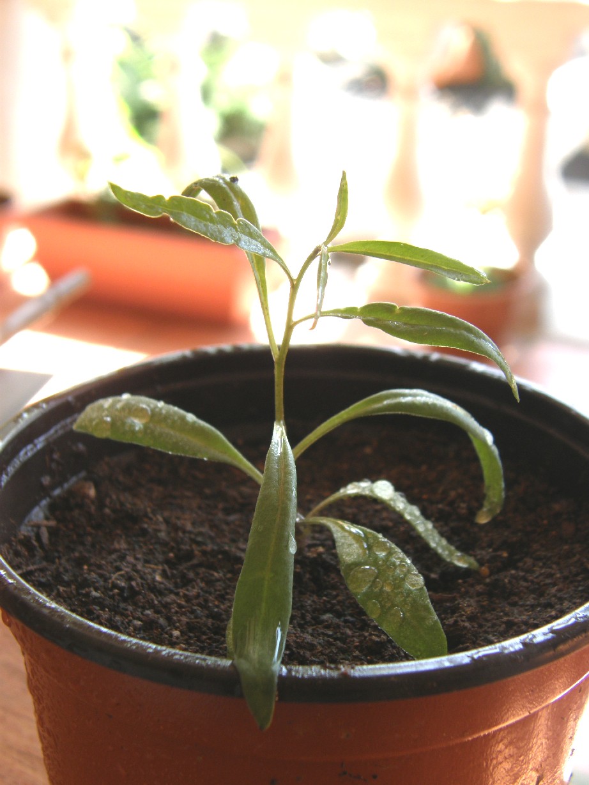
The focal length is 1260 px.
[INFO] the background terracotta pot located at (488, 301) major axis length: 0.15 m
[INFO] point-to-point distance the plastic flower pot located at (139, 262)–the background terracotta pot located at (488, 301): 0.41 m
